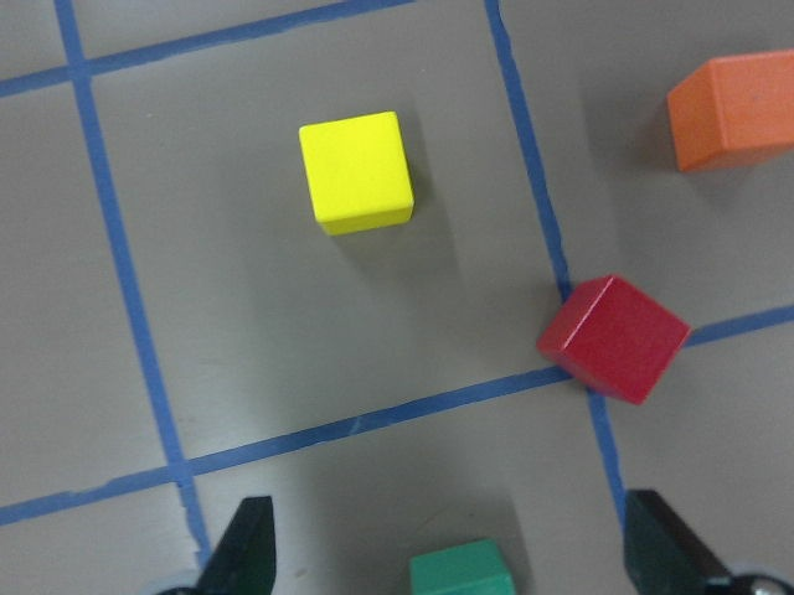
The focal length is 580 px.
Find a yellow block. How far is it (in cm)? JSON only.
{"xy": [354, 155], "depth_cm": 28.3}
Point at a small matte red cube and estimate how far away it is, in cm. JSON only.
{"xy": [611, 337], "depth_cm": 28.4}
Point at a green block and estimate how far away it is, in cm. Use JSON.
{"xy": [473, 569], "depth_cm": 29.2}
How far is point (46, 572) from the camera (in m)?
0.323
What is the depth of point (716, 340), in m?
0.335
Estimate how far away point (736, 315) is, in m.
0.335
